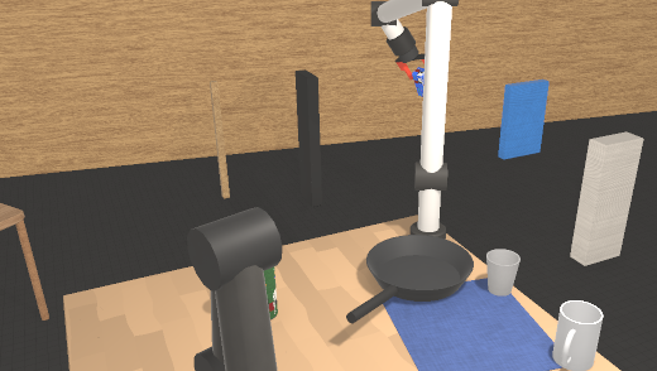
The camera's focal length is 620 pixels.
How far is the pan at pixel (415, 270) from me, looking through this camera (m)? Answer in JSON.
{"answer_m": 1.4}
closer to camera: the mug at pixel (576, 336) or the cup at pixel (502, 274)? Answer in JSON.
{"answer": "mug"}
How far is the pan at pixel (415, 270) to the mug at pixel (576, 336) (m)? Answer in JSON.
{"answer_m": 0.4}
